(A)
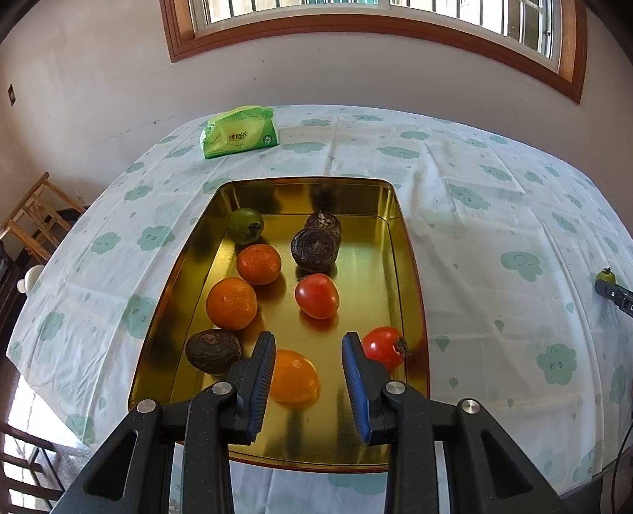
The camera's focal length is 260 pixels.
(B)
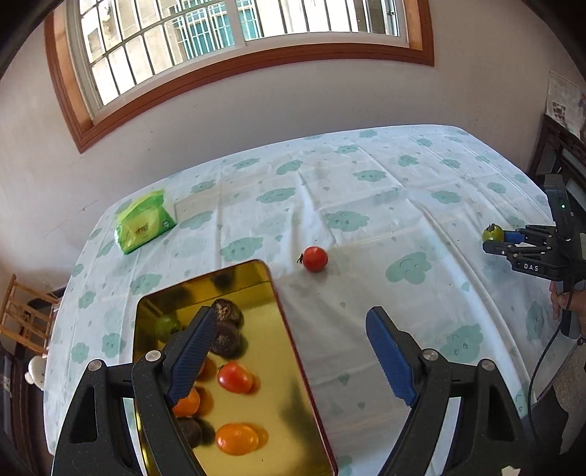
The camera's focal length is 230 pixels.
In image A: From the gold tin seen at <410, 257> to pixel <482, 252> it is 5 inches.
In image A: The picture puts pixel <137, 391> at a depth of 5 inches.
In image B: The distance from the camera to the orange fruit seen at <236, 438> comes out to 5 inches.
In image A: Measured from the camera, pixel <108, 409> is 5 inches away.
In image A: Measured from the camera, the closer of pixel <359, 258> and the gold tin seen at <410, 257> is the gold tin seen at <410, 257>.
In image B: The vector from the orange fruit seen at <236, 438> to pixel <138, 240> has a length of 15 inches.
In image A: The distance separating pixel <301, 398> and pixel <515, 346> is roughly 7 inches.
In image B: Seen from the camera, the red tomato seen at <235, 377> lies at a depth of 7 inches.
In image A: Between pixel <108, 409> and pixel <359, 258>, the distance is 11 inches.
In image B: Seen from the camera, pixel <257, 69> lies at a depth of 23 inches.
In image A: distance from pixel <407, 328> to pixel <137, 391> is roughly 7 inches
